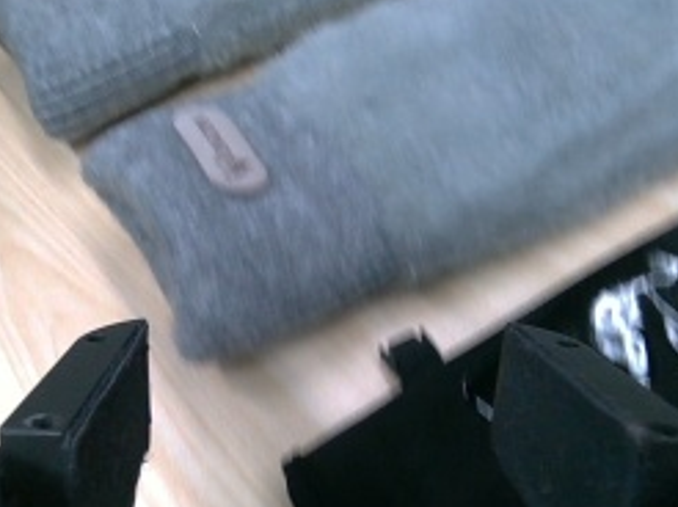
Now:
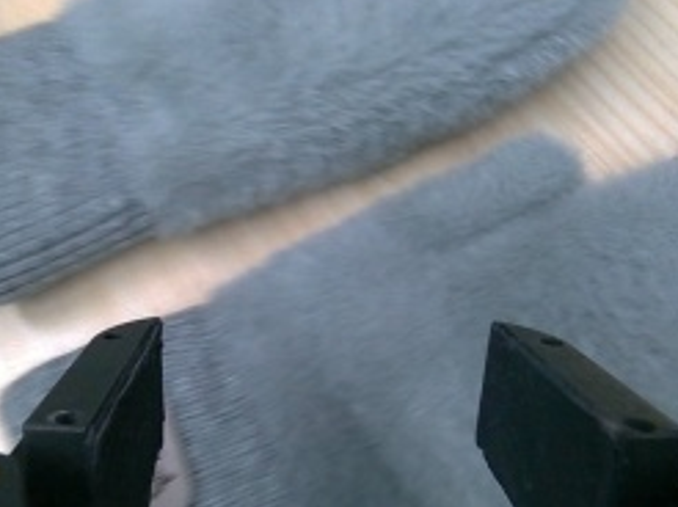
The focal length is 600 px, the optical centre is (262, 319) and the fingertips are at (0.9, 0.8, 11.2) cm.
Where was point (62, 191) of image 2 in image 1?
[119, 23]
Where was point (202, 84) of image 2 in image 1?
out of view
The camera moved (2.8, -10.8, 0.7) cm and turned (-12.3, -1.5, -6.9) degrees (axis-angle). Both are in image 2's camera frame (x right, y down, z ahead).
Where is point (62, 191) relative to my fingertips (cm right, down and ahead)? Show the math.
Same point in image 1: (119, 23)
Lens distortion: small
Without the rotation = (119, 23) rotated by (12.3, 1.5, 6.9) degrees = (166, -174)
Shift in y = -174 − 191 = -365 px
Pixels from centre = -174 − 319 = -493 px
Depth = (focal length × move down − pixels from centre × move ahead) ÷ shift = (600 × (-10.8) − (-493) × 0.7) ÷ (-365) = (-6480 − (-345.1)) ÷ (-365) = -6134.9 ÷ (-365) = 16.8 cm
Right of the camera = (x − centre x) × depth ÷ focal length = (62 − 262) × 16.8 ÷ 600 = -5.6 cm
Down from the camera = (y − centre y) × depth ÷ focal length = (191 − 319) × 16.8 ÷ 600 = -3.6 cm
Offset = (right, down, depth) − fingertips = (-5.6, -3.6, 16.8) − (0.9, 0.8, 11.2) = (-6.5, -4.4, 5.6) cm
Between the fingers? no
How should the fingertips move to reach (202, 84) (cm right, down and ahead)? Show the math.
Same point in image 1: out of view, so can't triangulate
Depth by eye ≈ 18.1 cm
Right of the camera = (x − centre x) × depth ÷ focal length = (202 − 262) × 18.1 ÷ 600 = -1.8 cm
Down from the camera = (y − centre y) × depth ÷ focal length = (84 − 319) × 18.1 ÷ 600 = -7.1 cm
Offset = (right, down, depth) − fingertips = (-1.8, -7.1, 18.1) − (0.9, 0.8, 11.2) = (-2.7, -7.9, 6.9) cm
Between the fingers? no
